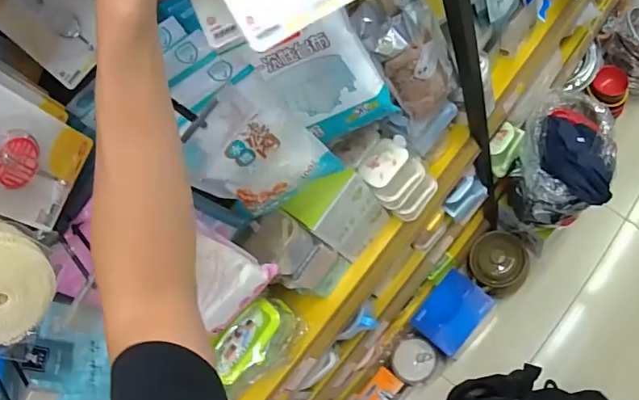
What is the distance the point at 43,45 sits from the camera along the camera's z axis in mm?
443

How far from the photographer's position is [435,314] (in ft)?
4.308

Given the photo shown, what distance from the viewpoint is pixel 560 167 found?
1078 mm

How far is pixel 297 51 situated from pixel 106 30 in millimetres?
349

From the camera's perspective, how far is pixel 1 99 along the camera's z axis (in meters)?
0.337

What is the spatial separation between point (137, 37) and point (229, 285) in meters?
0.447

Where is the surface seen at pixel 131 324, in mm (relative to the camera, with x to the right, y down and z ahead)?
(-136, 87, 331)

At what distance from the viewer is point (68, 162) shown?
0.427m

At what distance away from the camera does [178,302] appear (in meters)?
0.354

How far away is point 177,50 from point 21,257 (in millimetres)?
274

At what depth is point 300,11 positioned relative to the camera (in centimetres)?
31.5

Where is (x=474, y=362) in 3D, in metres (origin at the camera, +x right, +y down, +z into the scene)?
(0.507, 0.526, 1.504)

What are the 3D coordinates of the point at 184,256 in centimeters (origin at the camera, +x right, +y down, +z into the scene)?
(-10.2, 4.1, 36.3)

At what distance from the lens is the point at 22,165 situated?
37.3 cm

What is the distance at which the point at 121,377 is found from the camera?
12.19 inches
